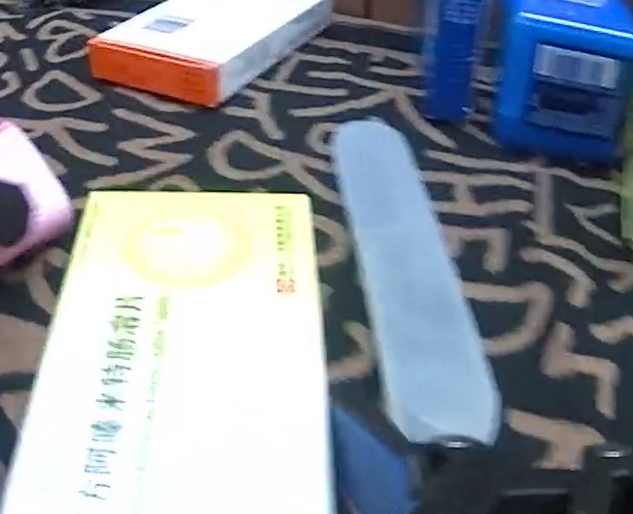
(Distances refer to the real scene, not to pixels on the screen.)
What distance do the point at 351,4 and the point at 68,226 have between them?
22.8cm

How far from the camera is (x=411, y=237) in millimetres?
215

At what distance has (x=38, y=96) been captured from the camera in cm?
28.9

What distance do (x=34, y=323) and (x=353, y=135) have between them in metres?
0.131

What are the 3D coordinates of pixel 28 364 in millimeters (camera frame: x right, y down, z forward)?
(-75, 29, 178)

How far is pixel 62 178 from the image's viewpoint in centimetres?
24.2

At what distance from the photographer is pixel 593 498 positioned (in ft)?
0.263

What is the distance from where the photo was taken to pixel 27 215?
164 millimetres

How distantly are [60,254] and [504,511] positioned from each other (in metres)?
0.168

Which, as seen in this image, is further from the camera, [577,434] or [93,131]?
[93,131]

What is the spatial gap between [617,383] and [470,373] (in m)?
0.048

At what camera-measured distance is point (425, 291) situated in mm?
198

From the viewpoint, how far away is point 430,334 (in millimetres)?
187

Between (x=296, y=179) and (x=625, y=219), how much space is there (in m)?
0.120

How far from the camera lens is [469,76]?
0.899 feet

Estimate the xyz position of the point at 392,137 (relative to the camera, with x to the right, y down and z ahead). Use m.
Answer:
(0.028, -0.043, 0.259)

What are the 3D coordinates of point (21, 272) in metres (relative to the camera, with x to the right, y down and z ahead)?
(-0.089, 0.005, 0.205)

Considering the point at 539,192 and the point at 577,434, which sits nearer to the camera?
the point at 577,434

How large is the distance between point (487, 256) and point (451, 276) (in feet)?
0.089

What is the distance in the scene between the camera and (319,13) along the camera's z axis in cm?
34.3
